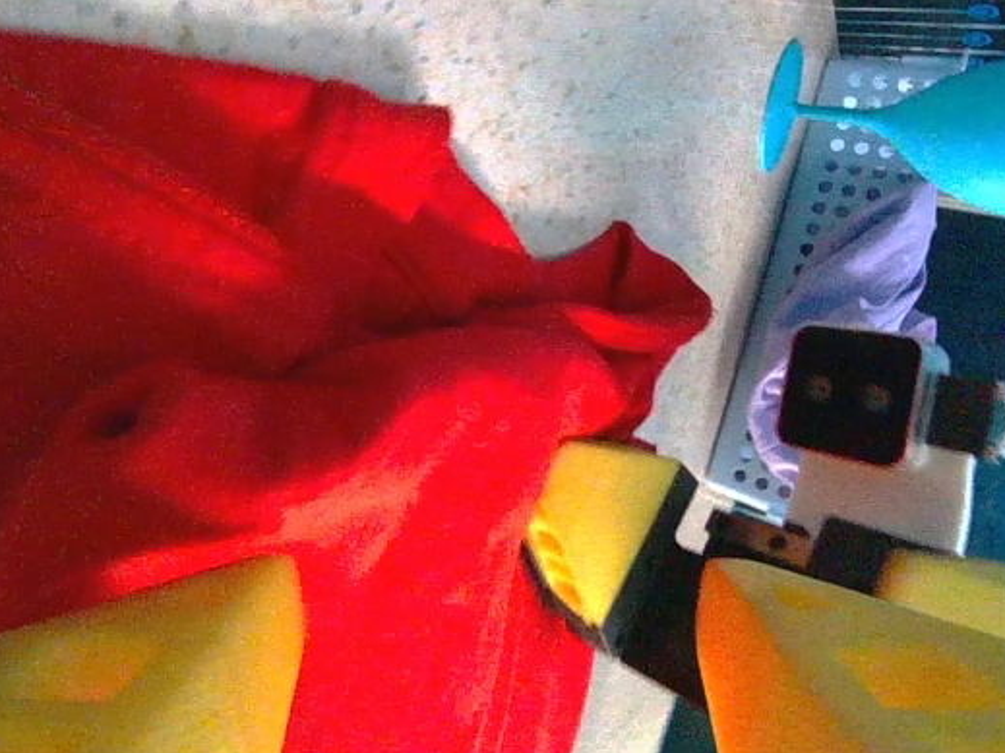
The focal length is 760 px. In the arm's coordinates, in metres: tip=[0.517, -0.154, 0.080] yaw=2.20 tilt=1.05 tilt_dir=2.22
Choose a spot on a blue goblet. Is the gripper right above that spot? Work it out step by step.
Blue goblet: pixel (973, 120)
Going straight down, the gripper lands at: (331, 522)
Error right in the image ≈ 0.381 m
Error up in the image ≈ -0.002 m
Image right, in the arm's axes = (cos(yaw), sin(yaw)) = (cos(2.20), sin(2.20)) = (-0.589, 0.808)
Image up, in the arm's axes = (-sin(yaw), cos(yaw)) = (-0.808, -0.589)
Move = error right × image right + error up × image up = 0.381 × (-0.589, 0.808) + (-0.002) × (-0.808, -0.589) = (-0.223, 0.309) m
New position = tip + move = (0.517, -0.154) + (-0.223, 0.309) = (0.294, 0.155) m
Distance to move = √((-0.223)² + 0.309²) = 0.381 m
Lined up (within 0.02 m)? 0.381 ≥ 0.02, so no
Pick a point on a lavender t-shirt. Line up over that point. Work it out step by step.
Lavender t-shirt: pixel (856, 273)
Going straight down, the gripper lands at: (331, 522)
Error right in the image ≈ 0.412 m
Error up in the image ≈ -0.102 m, ignoring height (the point only appears above the landing spot because of the viewpoint)
Image right, in the arm's axes = (cos(yaw), sin(yaw)) = (cos(2.20), sin(2.20)) = (-0.589, 0.808)
Image up, in the arm's axes = (-sin(yaw), cos(yaw)) = (-0.808, -0.589)
Move = error right × image right + error up × image up = 0.412 × (-0.589, 0.808) + (-0.102) × (-0.808, -0.589) = (-0.160, 0.393) m
New position = tip + move = (0.517, -0.154) + (-0.160, 0.393) = (0.357, 0.239) m
Distance to move = √((-0.160)² + 0.393²) = 0.424 m
Lined up already (within 0.02 m)? 0.424 ≥ 0.02, so no
